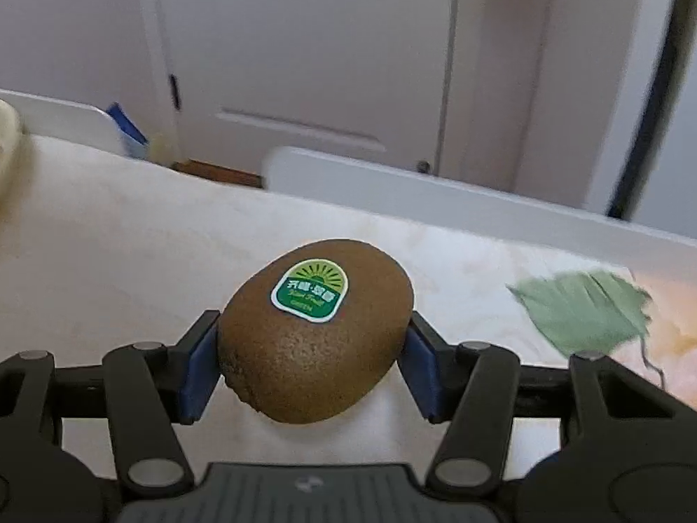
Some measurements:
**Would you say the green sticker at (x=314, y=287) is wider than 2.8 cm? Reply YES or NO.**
NO

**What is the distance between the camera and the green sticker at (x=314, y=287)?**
12.4 cm

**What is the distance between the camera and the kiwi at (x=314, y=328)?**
11.6 cm

